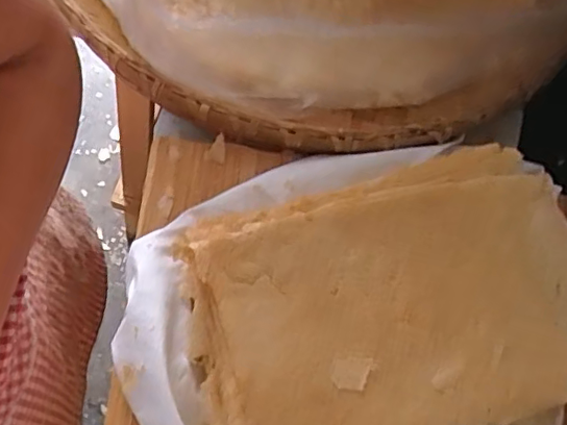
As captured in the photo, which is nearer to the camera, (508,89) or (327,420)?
(327,420)

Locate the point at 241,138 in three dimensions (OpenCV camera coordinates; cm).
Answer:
(-4.4, -7.6, 60.3)

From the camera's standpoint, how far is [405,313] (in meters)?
0.495

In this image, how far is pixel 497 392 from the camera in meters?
0.484

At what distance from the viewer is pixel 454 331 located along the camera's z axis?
19.52 inches

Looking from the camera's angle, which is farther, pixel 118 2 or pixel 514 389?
pixel 118 2

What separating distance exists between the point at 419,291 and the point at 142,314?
0.738 feet

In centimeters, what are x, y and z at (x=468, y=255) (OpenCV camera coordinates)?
(14.7, 3.5, 51.0)

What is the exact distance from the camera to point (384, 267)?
497 millimetres

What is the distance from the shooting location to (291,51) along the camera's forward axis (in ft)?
2.006

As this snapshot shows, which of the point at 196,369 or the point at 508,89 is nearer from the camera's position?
the point at 196,369

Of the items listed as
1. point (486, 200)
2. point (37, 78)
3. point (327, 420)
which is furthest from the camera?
point (486, 200)

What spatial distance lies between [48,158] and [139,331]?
22.3cm

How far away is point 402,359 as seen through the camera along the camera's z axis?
486 millimetres

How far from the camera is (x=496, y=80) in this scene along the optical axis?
64.7 centimetres

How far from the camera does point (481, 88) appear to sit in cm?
65.1

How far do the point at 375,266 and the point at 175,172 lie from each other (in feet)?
0.728

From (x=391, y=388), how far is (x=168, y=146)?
1.024ft

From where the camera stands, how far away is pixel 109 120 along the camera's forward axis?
4.570ft

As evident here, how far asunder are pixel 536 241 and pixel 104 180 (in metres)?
1.029

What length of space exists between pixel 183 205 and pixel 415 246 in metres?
0.216

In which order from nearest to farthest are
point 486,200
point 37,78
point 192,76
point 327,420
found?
point 37,78
point 327,420
point 486,200
point 192,76

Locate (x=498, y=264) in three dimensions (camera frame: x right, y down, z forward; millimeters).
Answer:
(171, 42, 512)
